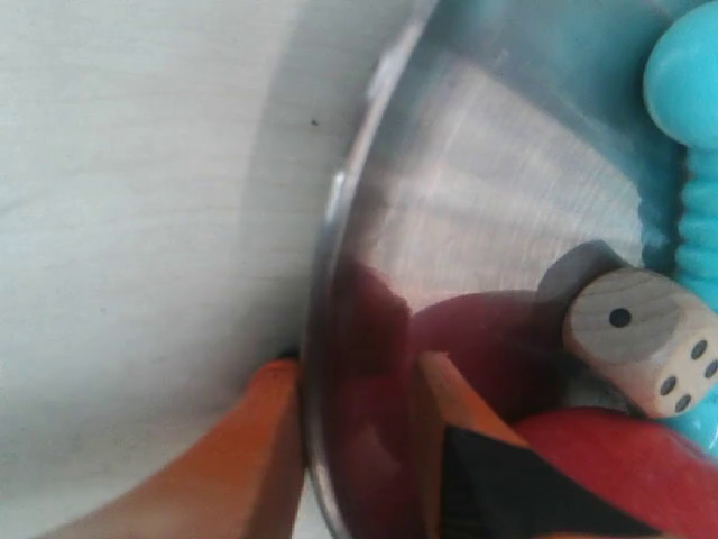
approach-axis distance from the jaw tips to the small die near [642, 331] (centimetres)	1
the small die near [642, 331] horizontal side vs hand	right
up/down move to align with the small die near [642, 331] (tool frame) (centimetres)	up 1
